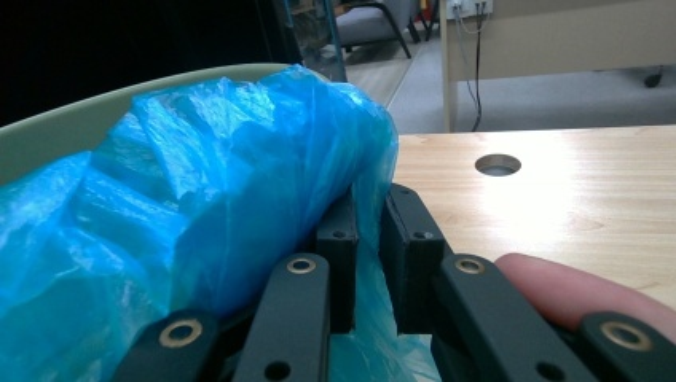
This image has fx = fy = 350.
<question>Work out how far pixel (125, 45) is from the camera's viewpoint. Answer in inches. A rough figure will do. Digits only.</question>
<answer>48</answer>
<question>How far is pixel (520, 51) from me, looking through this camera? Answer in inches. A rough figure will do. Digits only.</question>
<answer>54</answer>
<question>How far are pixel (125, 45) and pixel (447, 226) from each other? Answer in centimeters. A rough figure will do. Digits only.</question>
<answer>135</answer>
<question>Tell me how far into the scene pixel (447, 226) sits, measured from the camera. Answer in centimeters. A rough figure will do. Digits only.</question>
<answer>34</answer>
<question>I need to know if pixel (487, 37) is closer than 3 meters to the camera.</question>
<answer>yep</answer>
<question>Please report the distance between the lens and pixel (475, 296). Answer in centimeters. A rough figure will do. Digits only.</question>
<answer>6</answer>
